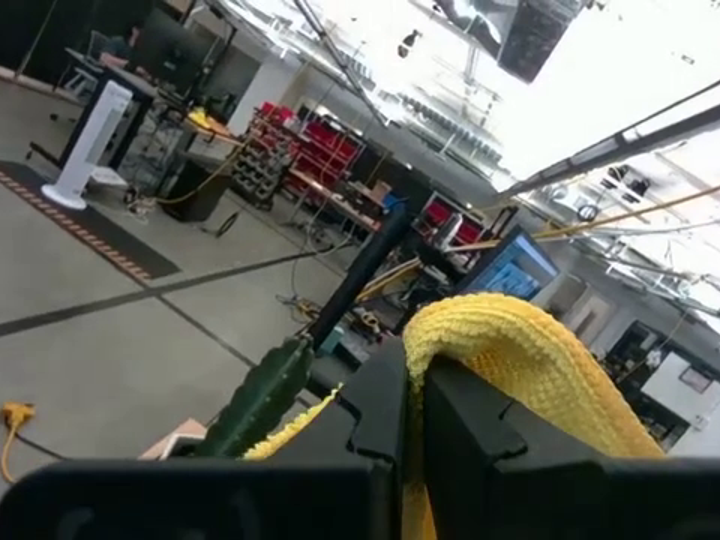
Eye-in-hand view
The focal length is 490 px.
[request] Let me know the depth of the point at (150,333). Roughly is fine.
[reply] Approximately 2.6 metres.
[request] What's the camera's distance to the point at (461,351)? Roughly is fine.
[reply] The point at (461,351) sits about 0.1 metres away.
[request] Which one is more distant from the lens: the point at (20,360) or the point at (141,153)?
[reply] Probably the point at (141,153).
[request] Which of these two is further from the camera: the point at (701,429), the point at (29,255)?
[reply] I think the point at (701,429).
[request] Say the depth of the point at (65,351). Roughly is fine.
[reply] About 2.1 metres from the camera.
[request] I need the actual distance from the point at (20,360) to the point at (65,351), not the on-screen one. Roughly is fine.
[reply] My estimate is 0.2 metres.
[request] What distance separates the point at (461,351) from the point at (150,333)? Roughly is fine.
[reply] Best guess: 2.8 metres.
